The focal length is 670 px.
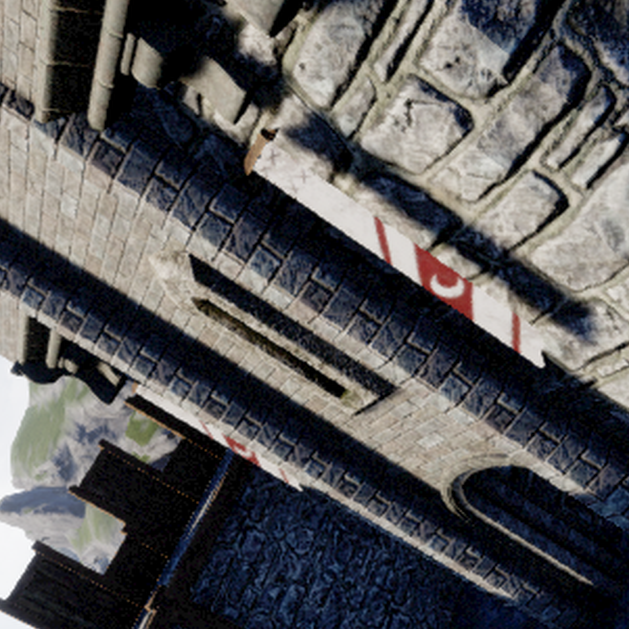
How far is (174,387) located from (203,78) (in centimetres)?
398

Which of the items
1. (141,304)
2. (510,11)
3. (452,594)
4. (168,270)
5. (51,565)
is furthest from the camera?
(452,594)

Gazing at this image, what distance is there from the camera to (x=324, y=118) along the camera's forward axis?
501 cm

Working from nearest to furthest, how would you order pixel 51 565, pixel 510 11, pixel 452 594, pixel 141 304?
pixel 510 11
pixel 141 304
pixel 51 565
pixel 452 594

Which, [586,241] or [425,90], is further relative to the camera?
[586,241]

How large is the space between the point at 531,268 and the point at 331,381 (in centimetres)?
272

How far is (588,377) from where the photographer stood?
5.89 metres

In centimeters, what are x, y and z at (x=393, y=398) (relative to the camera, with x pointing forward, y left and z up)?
(720, -84, -93)

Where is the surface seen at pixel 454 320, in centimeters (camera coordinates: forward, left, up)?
(602, -122, -9)

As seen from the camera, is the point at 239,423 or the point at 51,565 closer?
the point at 239,423

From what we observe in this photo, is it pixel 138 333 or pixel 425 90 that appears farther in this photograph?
pixel 138 333

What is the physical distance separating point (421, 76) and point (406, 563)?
9.28 meters

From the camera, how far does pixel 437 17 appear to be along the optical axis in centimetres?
440

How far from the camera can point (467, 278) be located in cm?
560

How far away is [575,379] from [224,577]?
6.68 meters

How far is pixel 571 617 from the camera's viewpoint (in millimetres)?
8749

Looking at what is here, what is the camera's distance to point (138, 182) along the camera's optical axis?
5.44 m

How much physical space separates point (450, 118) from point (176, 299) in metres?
3.59

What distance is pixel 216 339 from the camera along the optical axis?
7.72m

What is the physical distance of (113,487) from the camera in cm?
1103

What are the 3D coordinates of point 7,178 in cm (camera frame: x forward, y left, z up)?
(696, 313, 133)

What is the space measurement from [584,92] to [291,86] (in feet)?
6.17

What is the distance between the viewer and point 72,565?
1013cm
